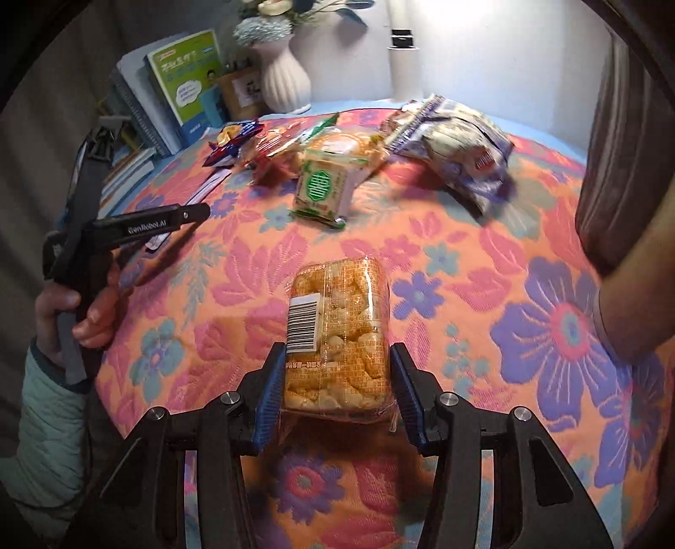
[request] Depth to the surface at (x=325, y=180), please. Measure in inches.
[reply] The depth is 7.2 in.
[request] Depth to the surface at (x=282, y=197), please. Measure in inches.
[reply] The depth is 9.1 in.
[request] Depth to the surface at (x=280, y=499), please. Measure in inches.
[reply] The depth is 3.8 in.
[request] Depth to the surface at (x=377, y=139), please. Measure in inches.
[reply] The depth is 8.3 in.
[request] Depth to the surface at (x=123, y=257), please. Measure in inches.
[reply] The depth is 9.3 in.
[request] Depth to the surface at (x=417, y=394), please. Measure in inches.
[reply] The depth is 3.0 in.
